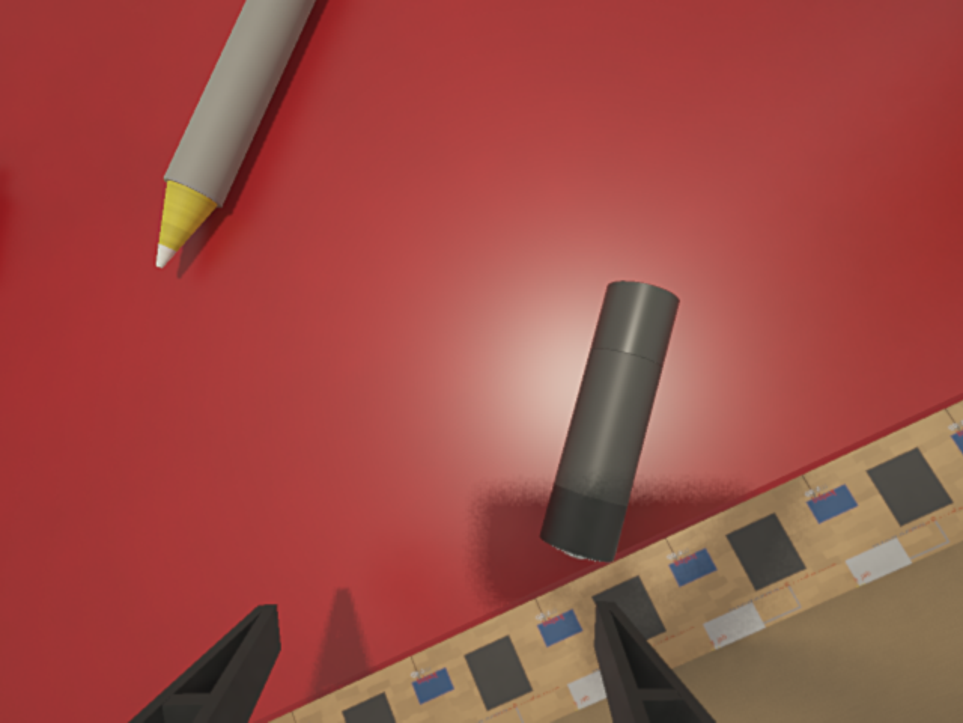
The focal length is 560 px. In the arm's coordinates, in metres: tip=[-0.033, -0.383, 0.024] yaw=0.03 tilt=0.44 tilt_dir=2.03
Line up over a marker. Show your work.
Marker: pixel (227, 116)
Where the gripper would land: (467, 592)
Error right in the image ~ -0.069 m
Error up in the image ~ 0.134 m
Image right, in the arm's axes = (cos(yaw), sin(yaw)) = (cos(0.03), sin(0.03)) = (1.000, 0.030)
Image up, in the arm's axes = (-sin(yaw), cos(yaw)) = (-0.030, 1.000)
Move = error right * image right + error up * image up = -0.069 * (1.000, 0.030) + 0.134 * (-0.030, 1.000) = (-0.073, 0.132) m
Goal = tip + move = (-0.033, -0.383) + (-0.073, 0.132) = (-0.106, -0.251) m
Distance to move = sqrt((-0.073)**2 + 0.132**2) = 0.151 m
Lined up to begin with (within 0.02 m)? 0.151 >= 0.02, so no
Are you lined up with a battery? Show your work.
Battery: pixel (610, 420)
Where the gripper would land: (467, 592)
Error right in the image ~ 0.038 m
Error up in the image ~ 0.043 m
Image right, in the arm's axes = (cos(yaw), sin(yaw)) = (cos(0.03), sin(0.03)) = (1.000, 0.030)
Image up, in the arm's axes = (-sin(yaw), cos(yaw)) = (-0.030, 1.000)
Move = error right * image right + error up * image up = 0.038 * (1.000, 0.030) + 0.043 * (-0.030, 1.000) = (0.037, 0.044) m
Goal = tip + move = (-0.033, -0.383) + (0.037, 0.044) = (0.004, -0.339) m
Distance to move = sqrt(0.037**2 + 0.044**2) = 0.057 m
Lined up (within 0.02 m)? 0.057 >= 0.02, so no
